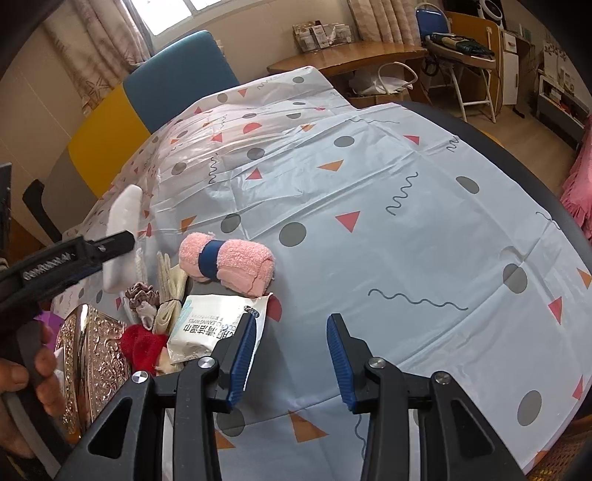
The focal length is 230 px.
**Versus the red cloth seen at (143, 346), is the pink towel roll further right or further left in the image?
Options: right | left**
right

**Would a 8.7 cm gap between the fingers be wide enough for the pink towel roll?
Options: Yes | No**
Yes

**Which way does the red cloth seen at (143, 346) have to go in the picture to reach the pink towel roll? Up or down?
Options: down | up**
up

